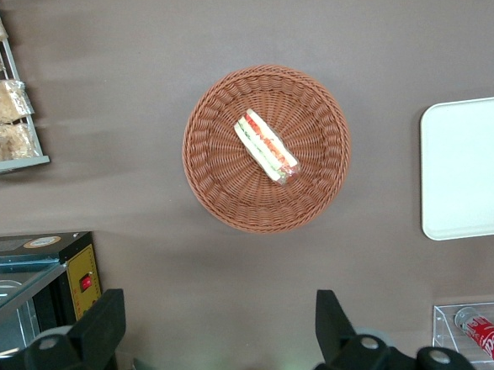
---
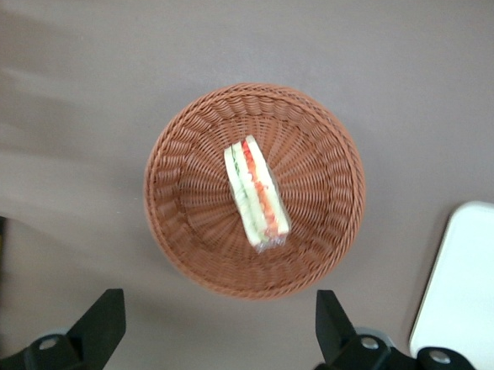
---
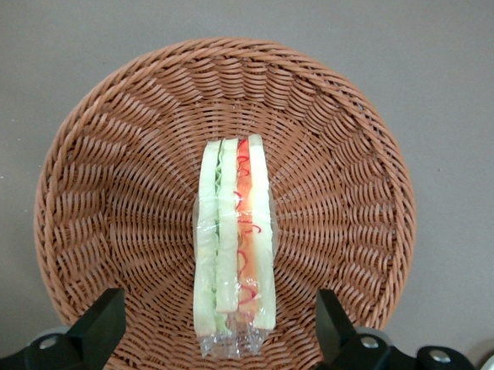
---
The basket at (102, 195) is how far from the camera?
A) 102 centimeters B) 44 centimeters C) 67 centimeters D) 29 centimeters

D

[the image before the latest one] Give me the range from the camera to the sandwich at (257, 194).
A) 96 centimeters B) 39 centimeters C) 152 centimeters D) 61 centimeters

B

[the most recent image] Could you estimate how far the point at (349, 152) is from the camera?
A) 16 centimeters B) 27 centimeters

B

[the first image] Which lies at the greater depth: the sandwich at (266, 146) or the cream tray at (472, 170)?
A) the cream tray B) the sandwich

A

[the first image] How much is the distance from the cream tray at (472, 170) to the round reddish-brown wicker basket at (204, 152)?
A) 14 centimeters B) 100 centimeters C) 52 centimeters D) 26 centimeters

C

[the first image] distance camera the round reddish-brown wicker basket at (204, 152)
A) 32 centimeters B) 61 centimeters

B

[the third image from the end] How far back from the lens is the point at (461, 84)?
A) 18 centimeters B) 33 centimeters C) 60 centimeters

C

